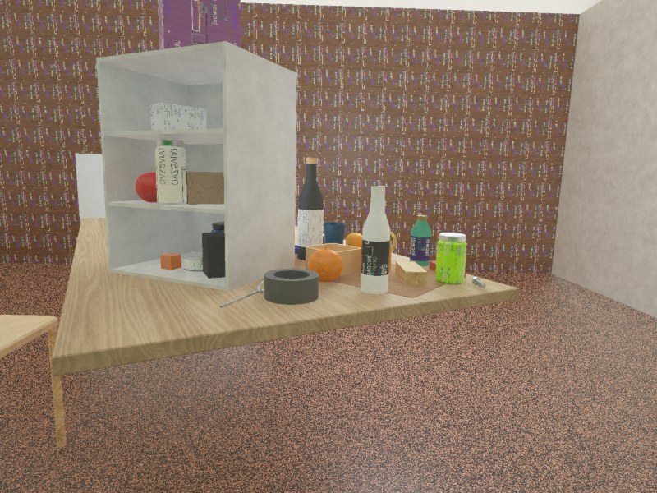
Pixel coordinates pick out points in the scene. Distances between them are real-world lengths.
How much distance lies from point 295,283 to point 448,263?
395 mm

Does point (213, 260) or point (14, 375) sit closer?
point (213, 260)

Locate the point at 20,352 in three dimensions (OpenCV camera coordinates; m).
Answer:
(-1.600, 0.552, 2.262)

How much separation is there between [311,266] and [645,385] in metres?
1.960

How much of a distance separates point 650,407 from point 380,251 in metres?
1.709

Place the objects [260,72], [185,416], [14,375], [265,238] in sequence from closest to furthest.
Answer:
[260,72] → [265,238] → [185,416] → [14,375]

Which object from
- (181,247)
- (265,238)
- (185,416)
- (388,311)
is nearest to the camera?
(388,311)

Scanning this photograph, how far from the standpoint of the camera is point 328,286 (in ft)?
3.306

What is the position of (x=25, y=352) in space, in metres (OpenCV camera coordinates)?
(-1.575, 0.552, 2.264)

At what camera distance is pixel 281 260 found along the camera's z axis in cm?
113.0

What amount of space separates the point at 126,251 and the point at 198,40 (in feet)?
1.806

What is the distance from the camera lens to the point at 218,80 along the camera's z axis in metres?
1.191

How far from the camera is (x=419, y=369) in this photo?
7.162 ft

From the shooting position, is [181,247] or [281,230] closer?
[281,230]

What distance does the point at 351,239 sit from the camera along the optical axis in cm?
145.1

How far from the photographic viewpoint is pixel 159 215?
3.983 ft

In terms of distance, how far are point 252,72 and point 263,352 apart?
1.692 meters

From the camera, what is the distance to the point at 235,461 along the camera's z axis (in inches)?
57.21

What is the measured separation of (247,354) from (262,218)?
1.454m

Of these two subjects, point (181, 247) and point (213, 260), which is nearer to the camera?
point (213, 260)

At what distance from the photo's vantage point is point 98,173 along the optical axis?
2.288 metres

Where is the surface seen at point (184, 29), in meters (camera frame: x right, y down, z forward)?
(-0.332, -0.500, 1.004)

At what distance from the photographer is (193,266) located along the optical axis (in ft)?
3.523
